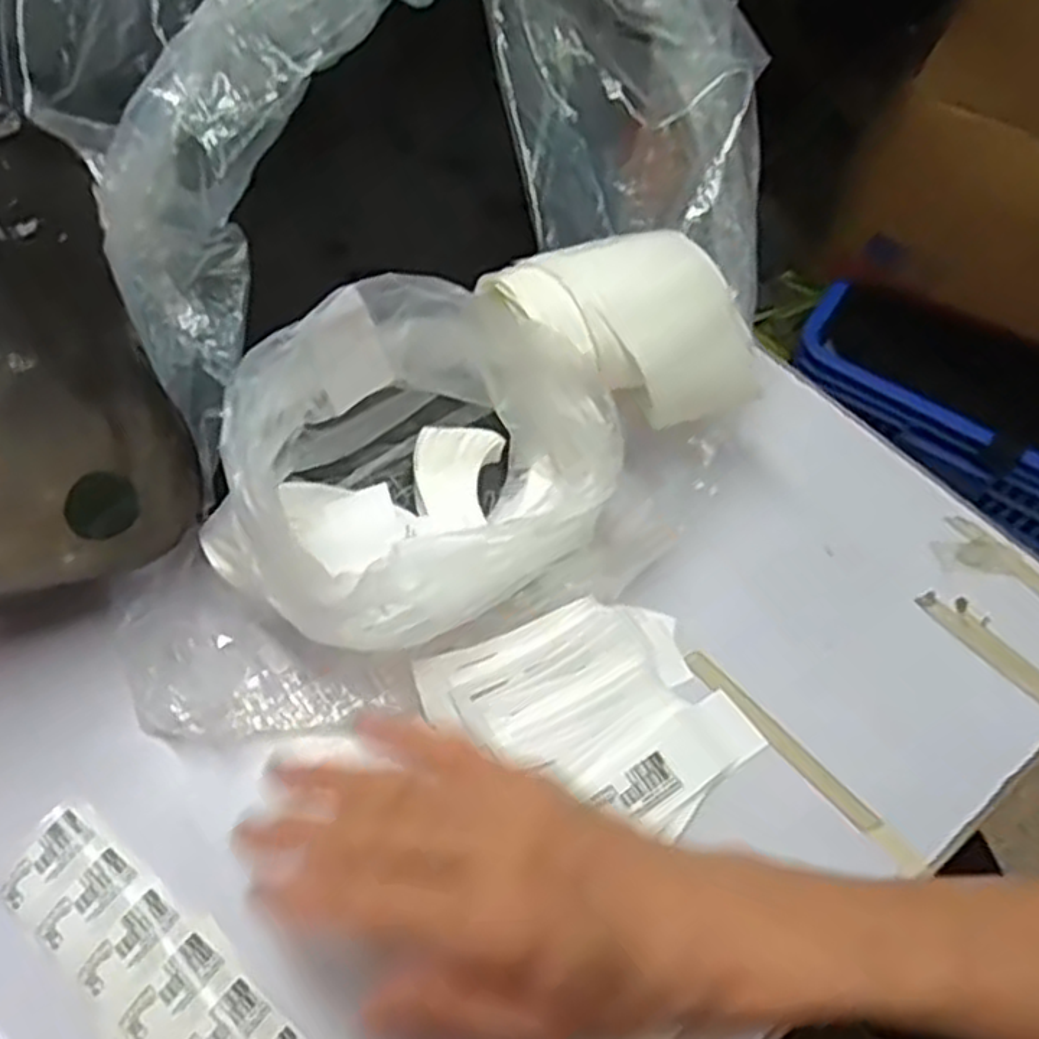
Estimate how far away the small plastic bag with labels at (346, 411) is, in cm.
38.9
